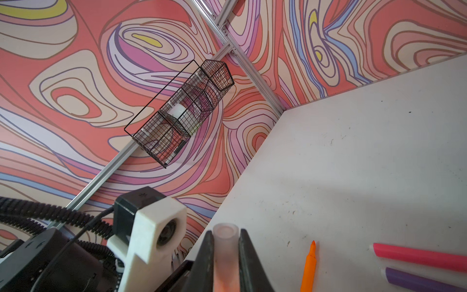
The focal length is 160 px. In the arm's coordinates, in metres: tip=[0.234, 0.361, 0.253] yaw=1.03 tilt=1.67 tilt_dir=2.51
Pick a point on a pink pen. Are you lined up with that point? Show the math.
Pink pen: at (409, 254)
Where the gripper would land if it went straight down: (222, 238)
Error right in the image ≈ 0.095 m
Error up in the image ≈ 0.070 m, ignoring height (the point only appears below the landing spot because of the viewpoint)
Image right, in the arm's axes = (cos(yaw), sin(yaw)) = (cos(1.03), sin(1.03)) = (0.515, 0.857)
Image up, in the arm's axes = (-sin(yaw), cos(yaw)) = (-0.857, 0.515)
Move = error right × image right + error up × image up = 0.095 × (0.515, 0.857) + 0.070 × (-0.857, 0.515) = (-0.011, 0.117) m
Goal = tip + move = (0.234, 0.361) + (-0.011, 0.117) = (0.223, 0.478) m
Distance to move = √((-0.011)² + 0.117²) = 0.118 m
Lined up (within 0.02 m)? 0.118 ≥ 0.02, so no
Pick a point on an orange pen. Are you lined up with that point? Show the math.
Orange pen: at (310, 264)
Where the gripper would land if it went straight down: (222, 238)
Error right in the image ≈ -0.018 m, ignoring height (the point only appears right of the landing spot because of the viewpoint)
Error up in the image ≈ 0.117 m, ignoring height (the point only appears below the landing spot because of the viewpoint)
Image right, in the arm's axes = (cos(yaw), sin(yaw)) = (cos(1.03), sin(1.03)) = (0.515, 0.857)
Image up, in the arm's axes = (-sin(yaw), cos(yaw)) = (-0.857, 0.515)
Move = error right × image right + error up × image up = -0.018 × (0.515, 0.857) + 0.117 × (-0.857, 0.515) = (-0.110, 0.045) m
Goal = tip + move = (0.234, 0.361) + (-0.110, 0.045) = (0.124, 0.406) m
Distance to move = √((-0.110)² + 0.045²) = 0.119 m
Lined up (within 0.02 m)? 0.119 ≥ 0.02, so no
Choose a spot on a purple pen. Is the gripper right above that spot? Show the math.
Purple pen: at (416, 283)
Where the gripper would land if it went straight down: (222, 238)
Error right in the image ≈ 0.077 m
Error up in the image ≈ 0.048 m, ignoring height (the point only appears below the landing spot because of the viewpoint)
Image right, in the arm's axes = (cos(yaw), sin(yaw)) = (cos(1.03), sin(1.03)) = (0.515, 0.857)
Image up, in the arm's axes = (-sin(yaw), cos(yaw)) = (-0.857, 0.515)
Move = error right × image right + error up × image up = 0.077 × (0.515, 0.857) + 0.048 × (-0.857, 0.515) = (-0.001, 0.091) m
Goal = tip + move = (0.234, 0.361) + (-0.001, 0.091) = (0.233, 0.452) m
Distance to move = √((-0.001)² + 0.091²) = 0.091 m
Lined up (within 0.02 m)? 0.091 ≥ 0.02, so no
